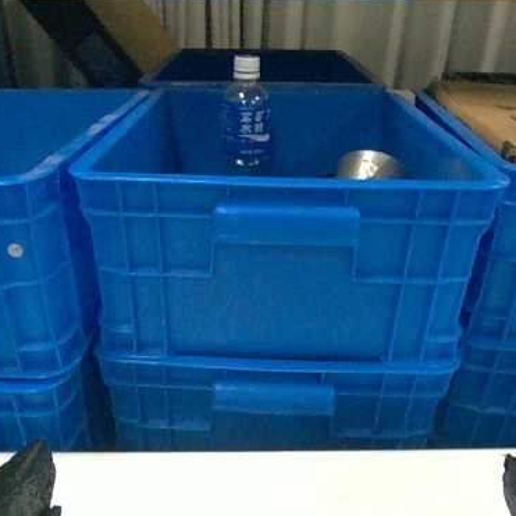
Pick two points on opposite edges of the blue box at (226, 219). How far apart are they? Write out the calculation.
Real size ≈ 29.1 cm
Edges: (85, 215), (487, 227)
Size in the image = √((487 - 85)² + (227 - 215)²) = 402 px
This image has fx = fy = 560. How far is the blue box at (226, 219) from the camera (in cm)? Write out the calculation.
Depth = focal length · real size / size in the image = 560 · 29.1 / 402 = 40.5 cm
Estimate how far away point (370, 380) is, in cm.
47.1
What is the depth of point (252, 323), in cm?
45.1
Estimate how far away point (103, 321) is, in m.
0.460
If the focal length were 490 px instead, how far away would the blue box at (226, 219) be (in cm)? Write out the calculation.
Depth = focal length · real size / size in the image = 490 · 29.1 / 402 = 35.5 cm
